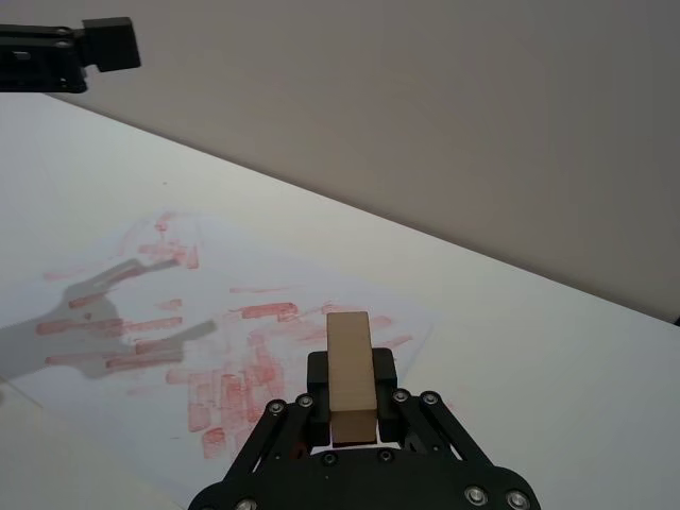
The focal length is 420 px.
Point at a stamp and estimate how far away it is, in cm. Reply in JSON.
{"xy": [350, 352], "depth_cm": 15.8}
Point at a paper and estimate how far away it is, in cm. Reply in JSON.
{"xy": [203, 320], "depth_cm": 30.6}
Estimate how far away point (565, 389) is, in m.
0.289
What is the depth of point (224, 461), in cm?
22.7
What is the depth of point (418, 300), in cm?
34.6
